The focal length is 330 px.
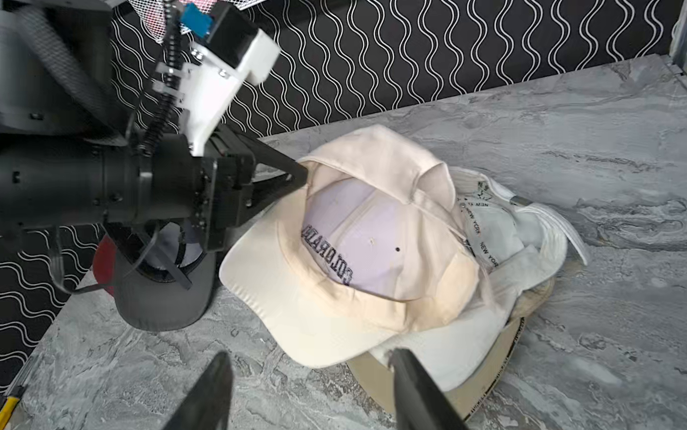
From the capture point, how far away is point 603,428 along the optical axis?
33.6 centimetres

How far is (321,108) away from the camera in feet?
2.50

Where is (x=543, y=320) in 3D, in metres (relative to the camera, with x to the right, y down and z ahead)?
(0.216, 0.105, 0.397)

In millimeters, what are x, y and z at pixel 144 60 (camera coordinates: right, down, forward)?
(-487, -350, 745)

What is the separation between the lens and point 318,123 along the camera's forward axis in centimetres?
79.3

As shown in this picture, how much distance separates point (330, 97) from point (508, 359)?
0.57m

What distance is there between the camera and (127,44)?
71.7 centimetres

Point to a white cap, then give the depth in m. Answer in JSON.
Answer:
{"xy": [525, 244], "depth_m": 0.404}

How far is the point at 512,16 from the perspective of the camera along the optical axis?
0.57 meters

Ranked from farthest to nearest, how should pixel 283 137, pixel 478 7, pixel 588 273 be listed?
pixel 283 137 → pixel 478 7 → pixel 588 273

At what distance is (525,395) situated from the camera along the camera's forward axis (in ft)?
1.20

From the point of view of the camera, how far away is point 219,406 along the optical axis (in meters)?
0.08

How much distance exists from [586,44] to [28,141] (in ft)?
2.51

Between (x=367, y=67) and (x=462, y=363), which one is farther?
(x=367, y=67)

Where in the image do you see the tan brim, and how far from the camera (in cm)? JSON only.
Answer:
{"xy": [490, 386], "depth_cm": 36.7}

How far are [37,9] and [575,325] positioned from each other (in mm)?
502

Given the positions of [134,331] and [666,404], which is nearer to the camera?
[666,404]

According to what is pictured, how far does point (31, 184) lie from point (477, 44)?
672mm

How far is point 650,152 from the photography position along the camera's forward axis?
1.562ft

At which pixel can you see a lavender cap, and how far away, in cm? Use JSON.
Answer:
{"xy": [357, 236], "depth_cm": 35.8}
